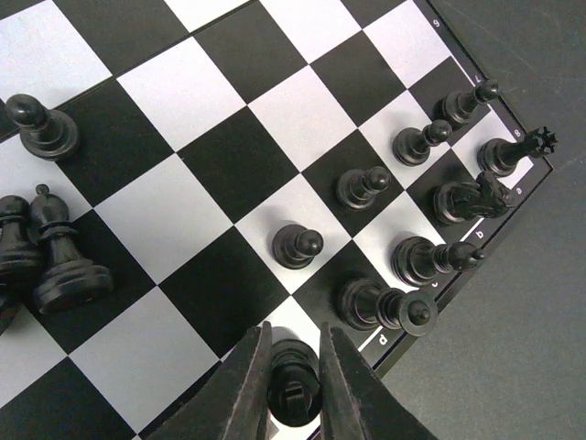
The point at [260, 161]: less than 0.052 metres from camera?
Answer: no
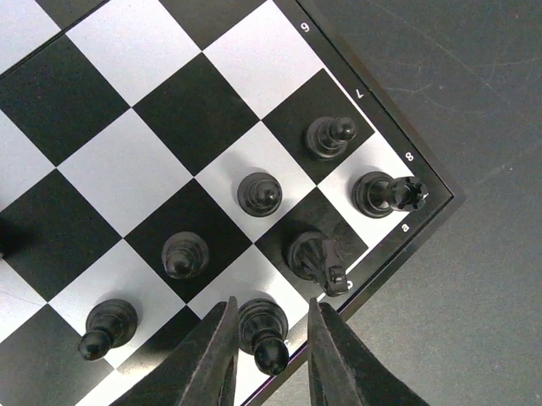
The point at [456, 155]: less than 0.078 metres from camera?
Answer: no
